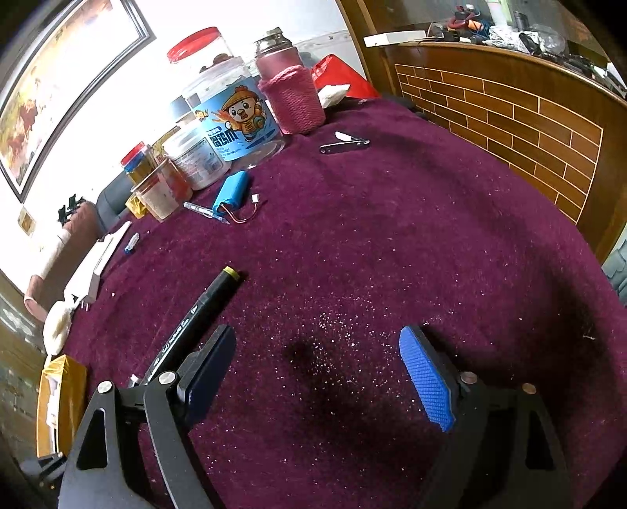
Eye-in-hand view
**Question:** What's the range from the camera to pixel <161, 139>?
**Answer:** 31.4 cm

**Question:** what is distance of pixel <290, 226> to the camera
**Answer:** 20.6 cm

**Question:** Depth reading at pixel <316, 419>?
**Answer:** 10.6 cm

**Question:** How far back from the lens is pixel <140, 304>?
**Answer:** 22.9 cm

